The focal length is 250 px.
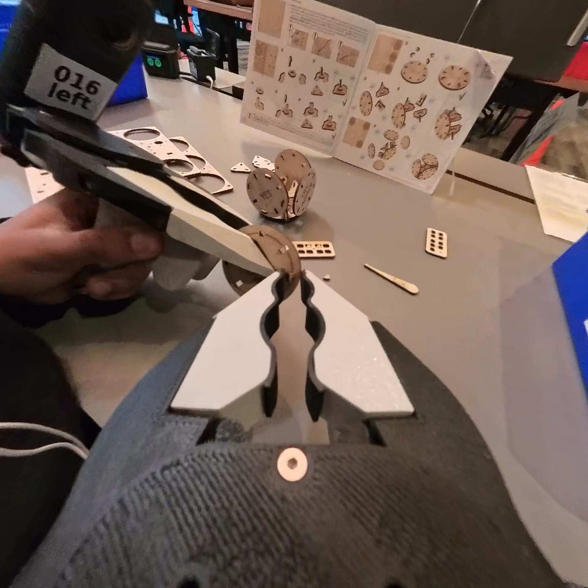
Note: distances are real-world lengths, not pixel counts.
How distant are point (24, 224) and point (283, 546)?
8.19 inches

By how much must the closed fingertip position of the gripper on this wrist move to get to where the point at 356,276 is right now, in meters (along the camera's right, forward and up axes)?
(0.066, 0.107, 0.004)

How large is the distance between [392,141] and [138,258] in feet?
1.350

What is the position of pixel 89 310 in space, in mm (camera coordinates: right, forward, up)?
(-166, 201, -13)

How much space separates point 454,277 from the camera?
277 millimetres

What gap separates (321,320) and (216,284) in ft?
0.529

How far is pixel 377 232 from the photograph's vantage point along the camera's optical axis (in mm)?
314

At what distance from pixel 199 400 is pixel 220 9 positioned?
8.070 ft

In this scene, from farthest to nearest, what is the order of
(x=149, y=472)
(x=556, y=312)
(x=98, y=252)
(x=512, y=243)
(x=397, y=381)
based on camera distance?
1. (x=512, y=243)
2. (x=556, y=312)
3. (x=98, y=252)
4. (x=397, y=381)
5. (x=149, y=472)

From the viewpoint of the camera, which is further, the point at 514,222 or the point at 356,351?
the point at 514,222

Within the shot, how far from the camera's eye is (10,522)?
0.103 metres

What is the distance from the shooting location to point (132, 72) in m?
0.465

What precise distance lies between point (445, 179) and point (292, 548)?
54.0 centimetres

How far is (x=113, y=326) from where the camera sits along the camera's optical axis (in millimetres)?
193

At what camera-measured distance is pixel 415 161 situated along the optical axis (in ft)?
1.275

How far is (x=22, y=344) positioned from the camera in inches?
6.11

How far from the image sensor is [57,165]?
0.386 ft

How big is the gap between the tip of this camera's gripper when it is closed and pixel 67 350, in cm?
17.4

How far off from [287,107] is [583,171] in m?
3.964

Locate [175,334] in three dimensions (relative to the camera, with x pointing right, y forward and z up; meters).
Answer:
(-0.093, 0.195, -0.032)

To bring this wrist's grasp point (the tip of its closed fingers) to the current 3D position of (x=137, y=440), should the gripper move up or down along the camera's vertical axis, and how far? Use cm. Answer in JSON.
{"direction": "down", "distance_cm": 4.9}

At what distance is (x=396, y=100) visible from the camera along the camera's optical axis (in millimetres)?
367

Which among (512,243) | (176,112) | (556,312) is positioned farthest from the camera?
(176,112)

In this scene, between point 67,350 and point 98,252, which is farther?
point 67,350

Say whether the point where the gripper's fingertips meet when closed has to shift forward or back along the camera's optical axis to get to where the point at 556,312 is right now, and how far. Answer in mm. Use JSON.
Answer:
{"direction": "forward", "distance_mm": 107}

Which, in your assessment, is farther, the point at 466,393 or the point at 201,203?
the point at 466,393

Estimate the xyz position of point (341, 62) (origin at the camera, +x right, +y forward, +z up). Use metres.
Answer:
(0.070, 0.367, 0.344)
